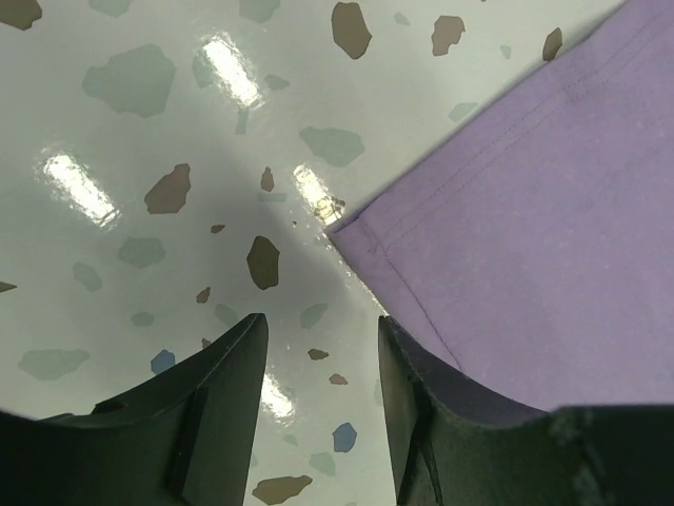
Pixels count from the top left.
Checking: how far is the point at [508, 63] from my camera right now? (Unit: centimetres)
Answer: 16.8 cm
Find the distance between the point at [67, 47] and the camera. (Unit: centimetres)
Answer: 12.6 cm
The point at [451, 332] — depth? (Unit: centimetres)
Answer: 19.1 cm
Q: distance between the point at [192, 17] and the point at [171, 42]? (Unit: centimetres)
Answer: 1.1 cm
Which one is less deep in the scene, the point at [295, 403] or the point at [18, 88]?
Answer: The point at [18, 88]
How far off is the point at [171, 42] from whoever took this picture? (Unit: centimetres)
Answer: 13.3 cm
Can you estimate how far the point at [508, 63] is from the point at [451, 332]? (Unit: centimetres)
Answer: 11.9 cm
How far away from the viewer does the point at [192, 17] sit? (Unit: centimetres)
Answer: 13.3 cm
